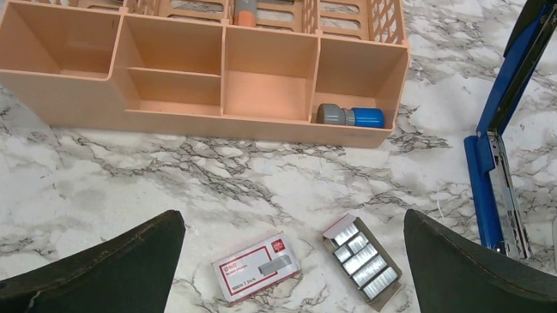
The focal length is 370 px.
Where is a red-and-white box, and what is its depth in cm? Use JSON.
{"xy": [250, 270], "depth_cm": 31.4}
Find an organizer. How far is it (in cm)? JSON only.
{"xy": [99, 81], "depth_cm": 27.6}
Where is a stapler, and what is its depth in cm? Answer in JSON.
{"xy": [503, 233], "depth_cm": 36.7}
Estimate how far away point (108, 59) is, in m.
0.347
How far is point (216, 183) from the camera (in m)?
0.351
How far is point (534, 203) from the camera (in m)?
0.405
